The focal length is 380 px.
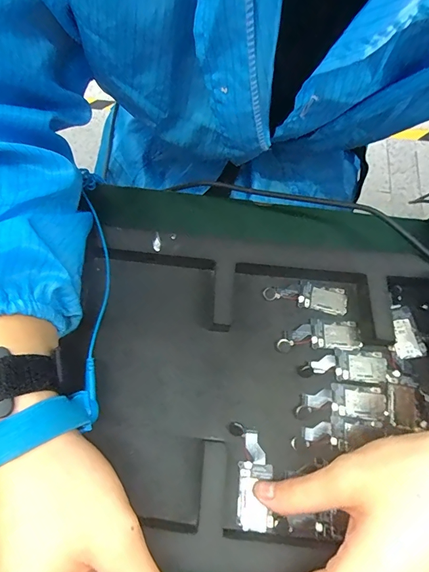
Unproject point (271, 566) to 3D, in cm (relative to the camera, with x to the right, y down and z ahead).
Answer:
(3.2, 16.1, 23.9)

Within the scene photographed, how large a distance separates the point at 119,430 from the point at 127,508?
8.8cm

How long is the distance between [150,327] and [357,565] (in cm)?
18.4

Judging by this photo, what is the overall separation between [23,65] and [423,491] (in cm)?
32.7

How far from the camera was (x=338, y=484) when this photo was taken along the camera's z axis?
227 millimetres

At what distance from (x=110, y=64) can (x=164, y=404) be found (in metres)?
0.243

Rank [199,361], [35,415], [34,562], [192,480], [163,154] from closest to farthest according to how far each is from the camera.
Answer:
[34,562]
[35,415]
[192,480]
[199,361]
[163,154]

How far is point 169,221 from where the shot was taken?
0.358 metres

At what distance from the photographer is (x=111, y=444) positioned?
27.1 centimetres

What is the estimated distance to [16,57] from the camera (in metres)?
0.214

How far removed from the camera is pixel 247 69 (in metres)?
0.225

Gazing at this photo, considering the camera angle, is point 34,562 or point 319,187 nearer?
point 34,562

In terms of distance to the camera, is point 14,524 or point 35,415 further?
point 35,415

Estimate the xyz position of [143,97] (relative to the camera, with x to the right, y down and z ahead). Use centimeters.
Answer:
(-5.3, -14.1, 27.2)

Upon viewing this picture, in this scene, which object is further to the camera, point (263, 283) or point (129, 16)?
point (263, 283)

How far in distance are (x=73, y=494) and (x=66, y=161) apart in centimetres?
20.1

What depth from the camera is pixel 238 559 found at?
240 millimetres

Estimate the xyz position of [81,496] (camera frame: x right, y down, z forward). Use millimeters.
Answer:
(-63, 98, 184)

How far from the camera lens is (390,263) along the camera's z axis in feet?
1.021

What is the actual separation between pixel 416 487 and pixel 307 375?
101 millimetres

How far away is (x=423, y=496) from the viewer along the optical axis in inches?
8.12

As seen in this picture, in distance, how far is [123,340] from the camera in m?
0.294

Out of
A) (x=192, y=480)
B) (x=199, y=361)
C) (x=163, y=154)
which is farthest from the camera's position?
(x=163, y=154)
